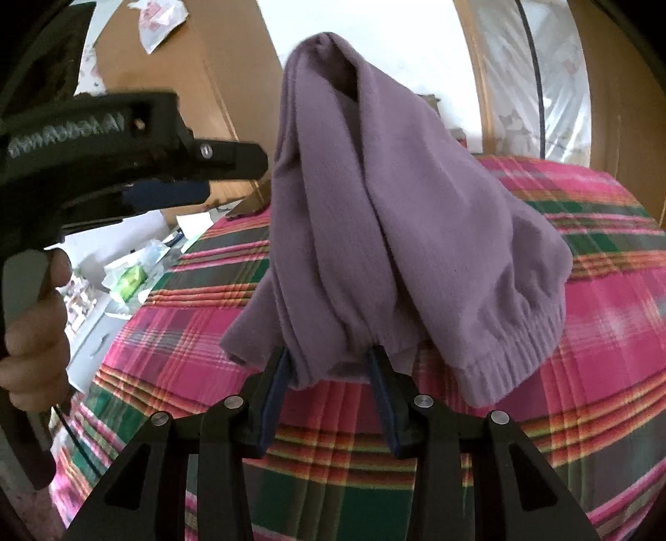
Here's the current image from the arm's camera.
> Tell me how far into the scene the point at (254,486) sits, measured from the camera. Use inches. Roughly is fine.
About 4 inches
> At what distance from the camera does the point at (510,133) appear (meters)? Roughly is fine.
About 1.04 meters
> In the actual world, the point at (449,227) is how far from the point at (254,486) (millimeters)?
About 170 millimeters
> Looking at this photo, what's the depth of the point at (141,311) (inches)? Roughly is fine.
About 11 inches
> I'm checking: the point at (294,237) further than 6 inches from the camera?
No
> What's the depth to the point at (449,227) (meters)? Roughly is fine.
About 0.11 meters
